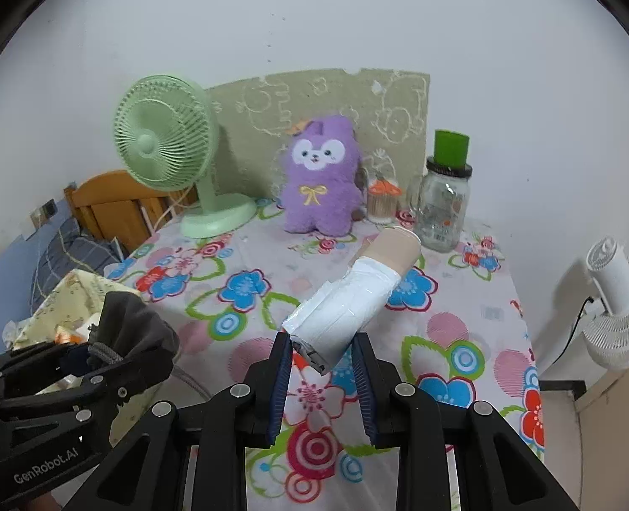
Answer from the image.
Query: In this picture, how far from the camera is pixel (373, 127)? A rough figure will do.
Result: Roughly 437mm
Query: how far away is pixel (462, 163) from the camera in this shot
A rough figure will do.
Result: Roughly 306mm
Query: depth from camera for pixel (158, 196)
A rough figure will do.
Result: Roughly 657mm
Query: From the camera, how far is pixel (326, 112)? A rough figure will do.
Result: Roughly 446mm
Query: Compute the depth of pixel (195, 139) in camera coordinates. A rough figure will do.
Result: Roughly 335mm
